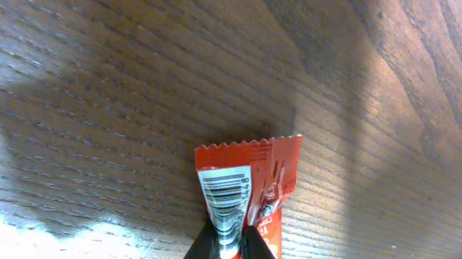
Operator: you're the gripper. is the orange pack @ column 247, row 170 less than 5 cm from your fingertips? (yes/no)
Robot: Yes
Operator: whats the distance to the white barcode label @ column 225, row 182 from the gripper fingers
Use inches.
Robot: Around 1.1 in
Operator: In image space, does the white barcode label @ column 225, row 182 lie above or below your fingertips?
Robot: Above
